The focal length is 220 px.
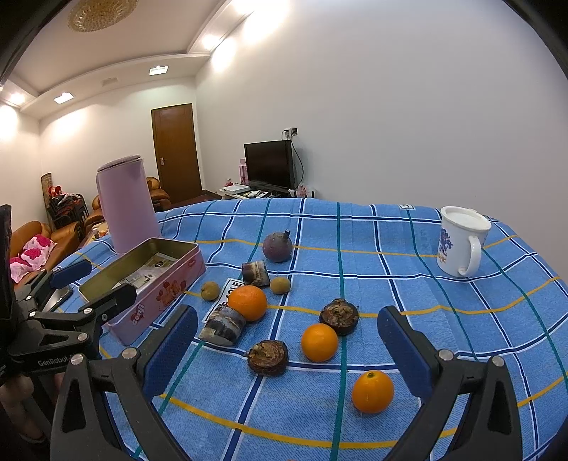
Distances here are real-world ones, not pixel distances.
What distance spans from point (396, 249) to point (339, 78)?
1489 mm

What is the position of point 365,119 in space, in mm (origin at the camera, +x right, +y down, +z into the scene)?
(531, -832, 1218)

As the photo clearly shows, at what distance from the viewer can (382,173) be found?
1.284 meters

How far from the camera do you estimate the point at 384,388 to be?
0.126 meters

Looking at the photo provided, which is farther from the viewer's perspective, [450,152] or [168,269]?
[450,152]

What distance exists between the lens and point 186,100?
11.185 feet

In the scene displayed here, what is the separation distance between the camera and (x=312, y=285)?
30.2cm

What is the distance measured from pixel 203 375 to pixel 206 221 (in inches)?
14.56

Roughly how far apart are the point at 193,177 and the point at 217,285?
449.0cm

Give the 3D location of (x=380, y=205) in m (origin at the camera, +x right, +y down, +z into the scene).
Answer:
(0.198, -0.081, 0.426)

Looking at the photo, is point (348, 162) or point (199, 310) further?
point (348, 162)

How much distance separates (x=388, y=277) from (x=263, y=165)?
6.567ft

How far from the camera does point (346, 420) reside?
13.0cm

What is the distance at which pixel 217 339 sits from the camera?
0.199 m

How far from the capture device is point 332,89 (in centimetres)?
130.3

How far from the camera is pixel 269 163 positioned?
1.988 meters

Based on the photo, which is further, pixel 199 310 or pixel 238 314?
pixel 199 310

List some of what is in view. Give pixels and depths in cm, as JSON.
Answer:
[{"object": "blue plaid cloth", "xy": [391, 284], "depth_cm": 28.6}, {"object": "white mug", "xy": [462, 245], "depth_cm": 25.5}, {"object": "purple round fruit", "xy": [278, 246], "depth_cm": 35.2}]
